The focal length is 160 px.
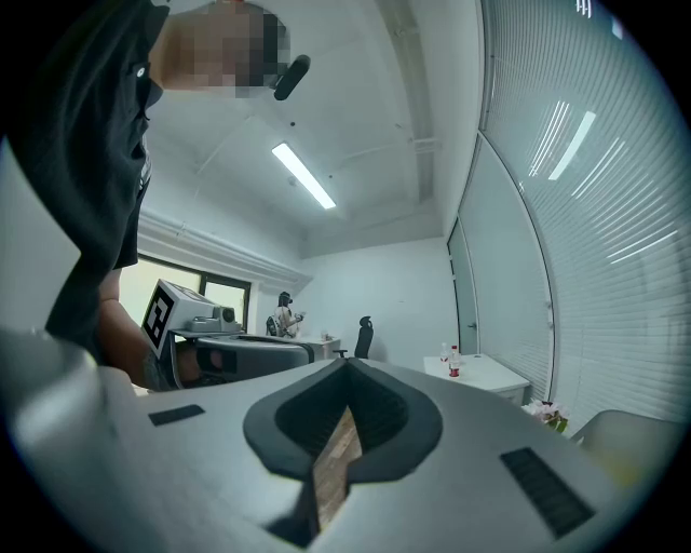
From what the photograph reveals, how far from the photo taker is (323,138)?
5.895 feet

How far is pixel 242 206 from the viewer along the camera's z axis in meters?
2.390

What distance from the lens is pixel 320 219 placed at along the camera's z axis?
11.756 ft

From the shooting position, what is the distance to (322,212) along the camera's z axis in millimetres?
3337

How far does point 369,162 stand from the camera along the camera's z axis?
2.213 meters

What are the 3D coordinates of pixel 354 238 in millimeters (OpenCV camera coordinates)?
(153, -814, 3296)

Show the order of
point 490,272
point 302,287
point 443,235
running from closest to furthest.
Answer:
point 490,272
point 443,235
point 302,287

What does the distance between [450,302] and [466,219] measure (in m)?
1.395

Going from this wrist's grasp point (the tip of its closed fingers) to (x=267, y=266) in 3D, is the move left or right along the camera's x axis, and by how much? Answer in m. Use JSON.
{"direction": "left", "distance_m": 1.348}

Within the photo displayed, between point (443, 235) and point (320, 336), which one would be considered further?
point (320, 336)

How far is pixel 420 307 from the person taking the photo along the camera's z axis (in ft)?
8.304

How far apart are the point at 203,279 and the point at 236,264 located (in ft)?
1.924

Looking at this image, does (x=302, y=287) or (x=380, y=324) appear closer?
(x=380, y=324)

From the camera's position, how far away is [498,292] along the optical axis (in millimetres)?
1002

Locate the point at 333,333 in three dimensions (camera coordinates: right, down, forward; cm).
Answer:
(-26.9, 105.8, 301.9)

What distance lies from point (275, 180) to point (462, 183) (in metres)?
2.694

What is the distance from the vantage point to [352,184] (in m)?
2.649

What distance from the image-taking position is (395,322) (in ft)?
8.650

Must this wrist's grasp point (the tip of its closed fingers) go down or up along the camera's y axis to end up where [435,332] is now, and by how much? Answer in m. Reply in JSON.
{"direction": "down", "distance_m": 0.815}

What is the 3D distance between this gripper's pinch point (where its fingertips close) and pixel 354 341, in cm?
294.0

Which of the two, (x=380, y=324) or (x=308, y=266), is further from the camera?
(x=308, y=266)

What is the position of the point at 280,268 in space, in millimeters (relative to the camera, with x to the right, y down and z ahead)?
(-1183, -166, 2764)

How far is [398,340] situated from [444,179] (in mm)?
2554

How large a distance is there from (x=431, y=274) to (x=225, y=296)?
3.503 metres

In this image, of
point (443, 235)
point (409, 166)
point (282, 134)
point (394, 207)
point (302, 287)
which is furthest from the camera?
point (302, 287)

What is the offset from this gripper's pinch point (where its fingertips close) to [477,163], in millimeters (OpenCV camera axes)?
(1051, -967, 833)

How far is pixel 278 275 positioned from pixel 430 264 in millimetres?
2848
